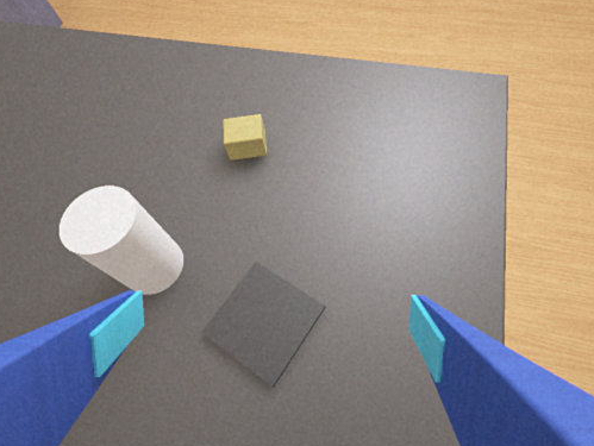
Is the block at column 244, row 137 out past 200 mm from the camera?
Answer: Yes.
Estimate how far from the lens the tile at column 264, row 322 is. No need to be exact.
Answer: About 235 mm.
what depth is pixel column 18, row 226 at
No need to be exact.
Answer: About 293 mm.
What is the distance between the camera and pixel column 305, row 334? No need to be exact.
Answer: About 229 mm.
